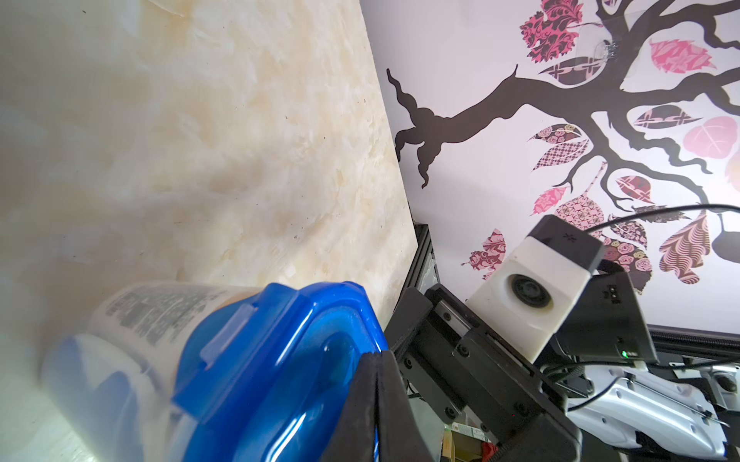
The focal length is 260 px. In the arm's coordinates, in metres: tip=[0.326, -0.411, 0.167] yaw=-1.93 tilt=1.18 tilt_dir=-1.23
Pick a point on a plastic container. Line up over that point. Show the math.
Plastic container: at (199, 372)
Going straight down, the gripper lands at: (165, 326)
Offset right in the picture ≈ -0.046 m, after correcting for the viewing angle (in raw pixels, the point is right of the landing spot)
Offset up in the picture ≈ 0.007 m, after correcting for the viewing angle (in raw pixels, the point is below the landing spot)
Picture right, in the arm's axes = (cos(yaw), sin(yaw)) = (cos(-1.93), sin(-1.93)) = (-0.352, -0.936)
Picture up, in the arm's axes = (-sin(yaw), cos(yaw)) = (0.936, -0.352)
Move = offset right × picture right + offset up × picture up = -0.046 × (-0.352, -0.936) + 0.007 × (0.936, -0.352) = (0.023, 0.041) m
Target = tip + move = (0.326, -0.411) + (0.023, 0.041) = (0.349, -0.370) m
Length of the move = √(0.023² + 0.041²) = 0.047 m
Lined up before moving (within 0.02 m)? 0.047 ≥ 0.02, so no
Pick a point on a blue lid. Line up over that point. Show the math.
Blue lid: at (271, 358)
Going straight down, the gripper lands at: (165, 326)
Offset right in the picture ≈ -0.039 m, after correcting for the viewing angle (in raw pixels, the point is right of the landing spot)
Offset up in the picture ≈ 0.012 m, after correcting for the viewing angle (in raw pixels, the point is below the landing spot)
Picture right, in the arm's axes = (cos(yaw), sin(yaw)) = (cos(-1.93), sin(-1.93)) = (-0.352, -0.936)
Picture up, in the arm's axes = (-sin(yaw), cos(yaw)) = (0.936, -0.352)
Move = offset right × picture right + offset up × picture up = -0.039 × (-0.352, -0.936) + 0.012 × (0.936, -0.352) = (0.025, 0.032) m
Target = tip + move = (0.326, -0.411) + (0.025, 0.032) = (0.351, -0.379) m
Length of the move = √(0.025² + 0.032²) = 0.041 m
Lined up before moving (within 0.02 m)? 0.041 ≥ 0.02, so no
